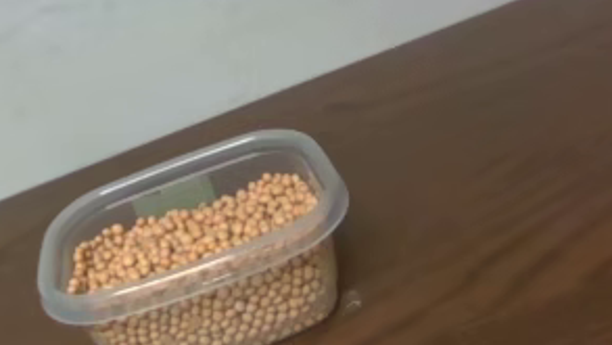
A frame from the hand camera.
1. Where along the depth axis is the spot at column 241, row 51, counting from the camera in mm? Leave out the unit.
610
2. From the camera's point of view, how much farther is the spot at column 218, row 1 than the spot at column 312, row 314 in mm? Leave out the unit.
240
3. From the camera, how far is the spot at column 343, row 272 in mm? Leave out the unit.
389
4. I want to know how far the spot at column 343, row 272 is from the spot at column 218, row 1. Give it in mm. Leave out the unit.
299
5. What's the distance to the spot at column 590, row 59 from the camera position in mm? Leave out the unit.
535
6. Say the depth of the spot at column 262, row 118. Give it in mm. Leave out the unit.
595
